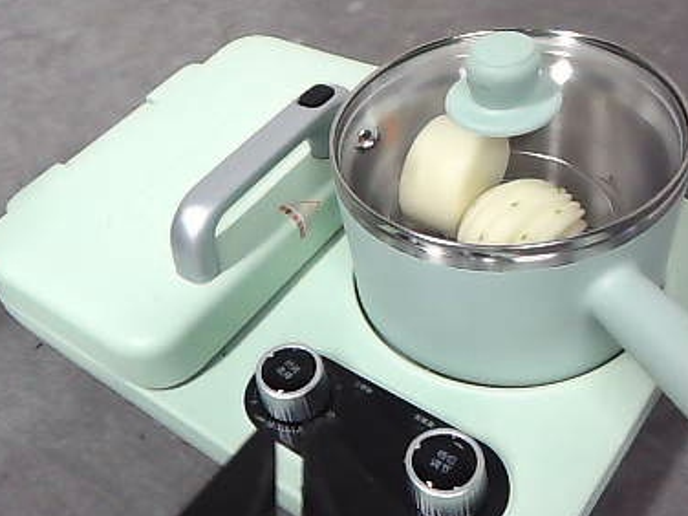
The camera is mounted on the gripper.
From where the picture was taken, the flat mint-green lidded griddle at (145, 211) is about 46 cm away.
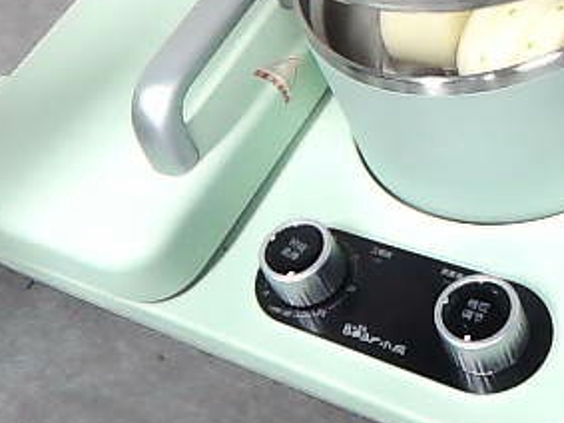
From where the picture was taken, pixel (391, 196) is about 40 cm away.
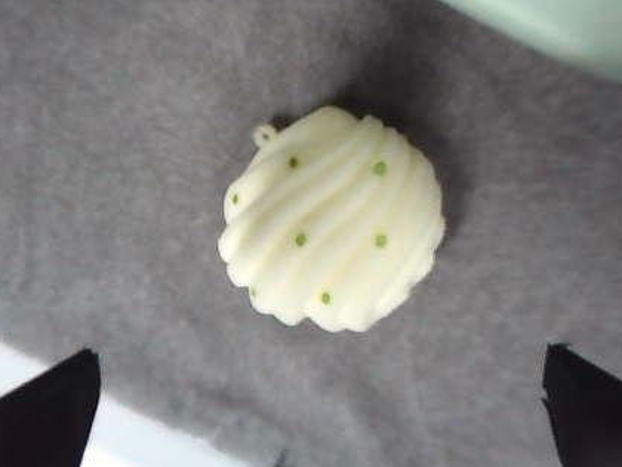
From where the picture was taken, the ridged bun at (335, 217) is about 16 cm away.
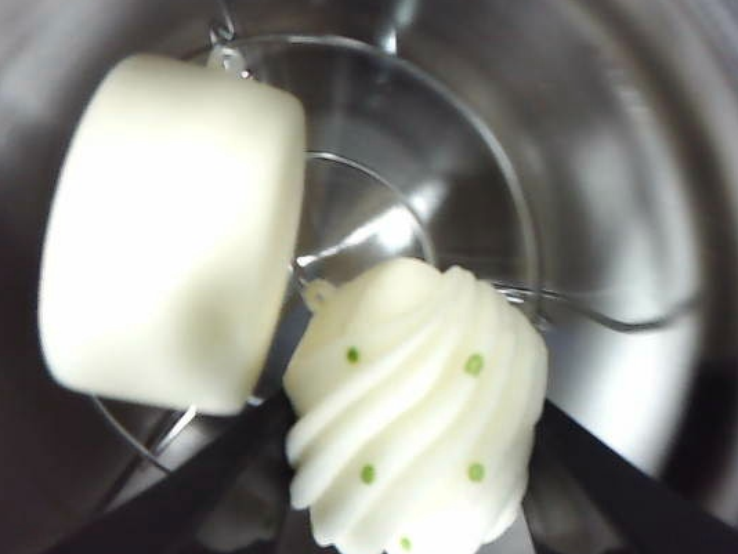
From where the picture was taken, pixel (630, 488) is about 8 cm away.
